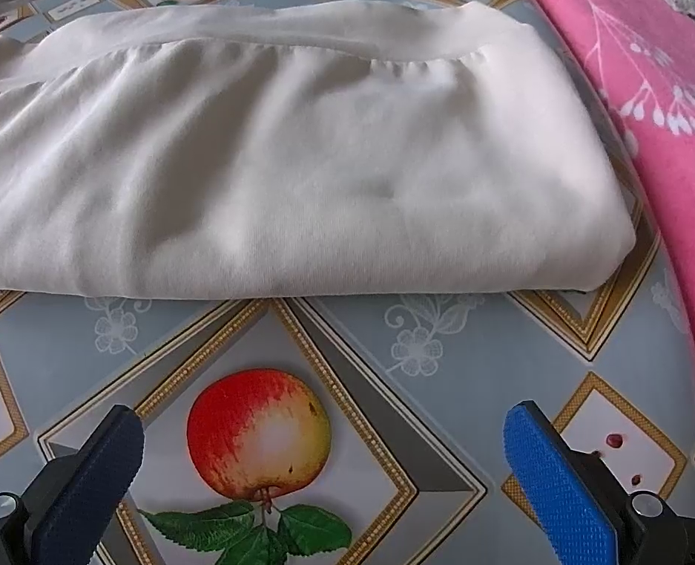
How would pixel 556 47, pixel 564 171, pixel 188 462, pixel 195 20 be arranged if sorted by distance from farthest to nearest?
1. pixel 556 47
2. pixel 195 20
3. pixel 564 171
4. pixel 188 462

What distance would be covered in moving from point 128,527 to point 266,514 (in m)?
0.05

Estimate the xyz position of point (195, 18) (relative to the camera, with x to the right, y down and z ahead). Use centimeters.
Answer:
(-10.0, -17.9, 26.0)

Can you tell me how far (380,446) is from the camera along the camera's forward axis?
16.6cm

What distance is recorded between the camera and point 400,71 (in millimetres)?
262

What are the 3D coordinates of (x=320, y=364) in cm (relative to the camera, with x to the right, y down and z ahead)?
(-1.1, 3.3, 18.4)

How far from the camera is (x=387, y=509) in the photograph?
15.3 cm

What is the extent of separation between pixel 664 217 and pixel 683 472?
6.50 inches

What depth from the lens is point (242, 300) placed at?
0.647 feet

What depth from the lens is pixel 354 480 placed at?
159 millimetres

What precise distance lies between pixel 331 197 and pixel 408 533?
0.14 m

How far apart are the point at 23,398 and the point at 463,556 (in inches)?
7.65

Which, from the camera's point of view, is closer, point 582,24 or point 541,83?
point 541,83

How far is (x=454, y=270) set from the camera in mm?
178

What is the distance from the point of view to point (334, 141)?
8.50 inches

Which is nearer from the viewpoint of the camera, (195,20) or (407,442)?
(407,442)

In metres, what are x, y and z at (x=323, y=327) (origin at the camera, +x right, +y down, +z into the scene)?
(-0.010, 0.019, 0.193)

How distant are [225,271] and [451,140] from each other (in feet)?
0.43

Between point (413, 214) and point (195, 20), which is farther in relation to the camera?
point (195, 20)

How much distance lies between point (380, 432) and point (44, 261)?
0.16m

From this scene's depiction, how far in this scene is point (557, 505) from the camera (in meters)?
0.08

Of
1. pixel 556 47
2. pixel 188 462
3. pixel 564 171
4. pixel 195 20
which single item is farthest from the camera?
pixel 556 47

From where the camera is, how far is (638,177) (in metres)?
0.24
